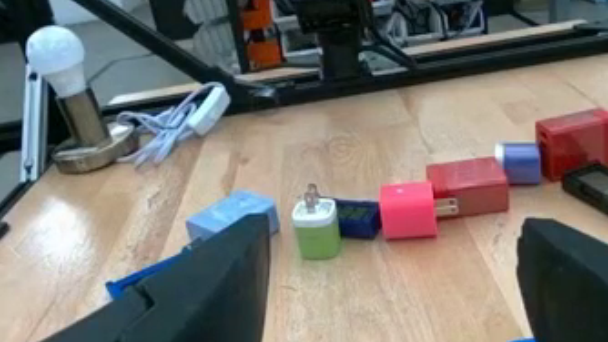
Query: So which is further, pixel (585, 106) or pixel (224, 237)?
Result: pixel (585, 106)
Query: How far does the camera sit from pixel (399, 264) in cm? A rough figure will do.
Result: roughly 40 cm
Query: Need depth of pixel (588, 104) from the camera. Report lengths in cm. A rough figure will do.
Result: roughly 59 cm
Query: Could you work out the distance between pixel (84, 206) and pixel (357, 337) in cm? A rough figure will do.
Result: roughly 34 cm
